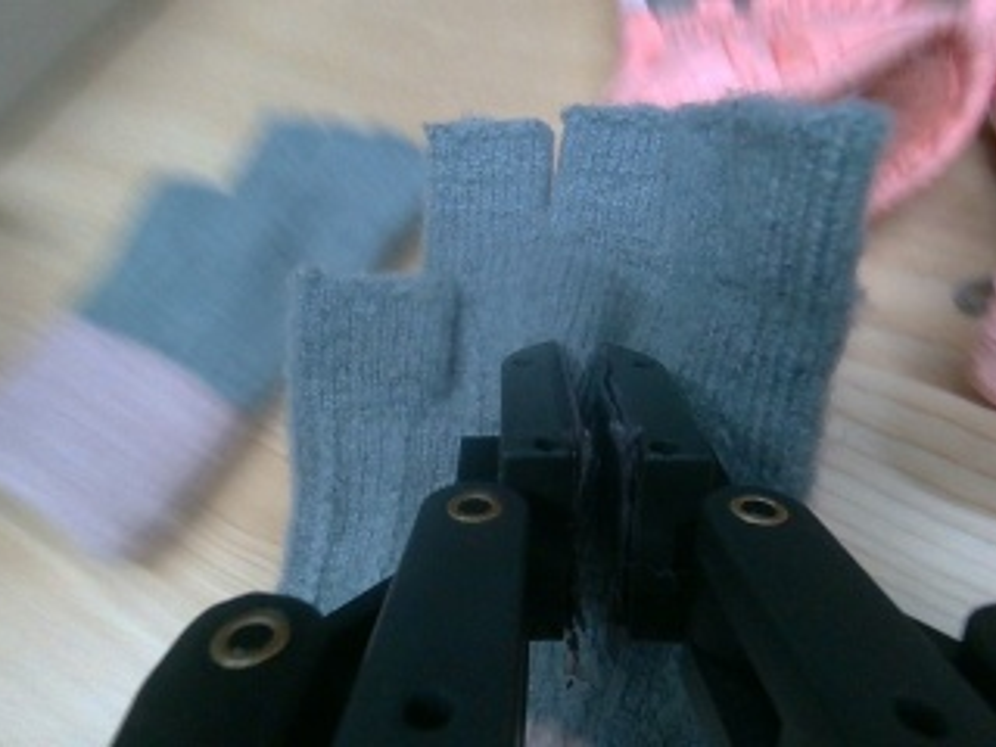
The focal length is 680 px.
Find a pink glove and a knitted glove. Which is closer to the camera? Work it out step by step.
Pink glove: pixel (882, 51), depth ≈ 15.3 cm
Knitted glove: pixel (101, 431), depth ≈ 18.4 cm
Depths: 15.3 < 18.4
Closer to the camera: pink glove
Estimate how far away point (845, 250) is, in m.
0.093
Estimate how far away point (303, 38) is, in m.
0.284
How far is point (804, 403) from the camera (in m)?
0.098
